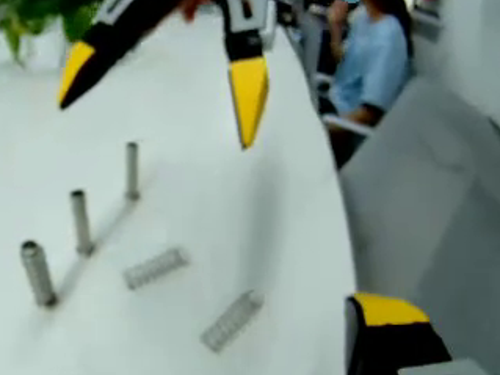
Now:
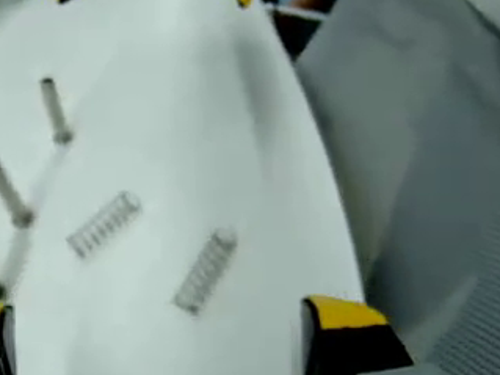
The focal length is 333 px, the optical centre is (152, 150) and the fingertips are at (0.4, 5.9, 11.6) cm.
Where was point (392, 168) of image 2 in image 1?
[408, 277]
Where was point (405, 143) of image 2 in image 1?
[423, 255]
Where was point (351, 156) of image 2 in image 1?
[378, 272]
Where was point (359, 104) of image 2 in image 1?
[387, 211]
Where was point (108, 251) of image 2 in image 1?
[156, 290]
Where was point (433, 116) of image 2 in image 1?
[447, 224]
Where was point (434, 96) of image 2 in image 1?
[455, 208]
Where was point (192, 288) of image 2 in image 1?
[219, 332]
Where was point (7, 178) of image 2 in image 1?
[86, 211]
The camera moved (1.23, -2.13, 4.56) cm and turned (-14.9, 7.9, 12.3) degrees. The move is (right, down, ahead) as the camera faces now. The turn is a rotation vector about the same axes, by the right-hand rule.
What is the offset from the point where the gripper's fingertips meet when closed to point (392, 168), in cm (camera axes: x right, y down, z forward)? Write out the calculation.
Same point in image 1: (408, 277)
Lens distortion: too large to triangulate
Depth by eye ≈ 20.4 cm
Right of the camera ≈ 18.2 cm
Down from the camera ≈ 1.4 cm
From the fingertips = (right, down, depth) - fingertips = (18.2, 1.4, 20.4) - (0.4, 5.9, 11.6) = (17.8, -4.5, 8.8) cm
Would closing now pinch that exact spot? no
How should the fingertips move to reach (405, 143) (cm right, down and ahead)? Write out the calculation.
Same point in image 1: (423, 255)
Lens distortion: too large to triangulate
Depth by eye ≈ 20.0 cm
Right of the camera ≈ 19.2 cm
Down from the camera ≈ -0.5 cm
From the fingertips = (right, down, depth) - fingertips = (19.2, -0.5, 20.0) - (0.4, 5.9, 11.6) = (18.8, -6.4, 8.4) cm
Would closing now pinch that exact spot? no
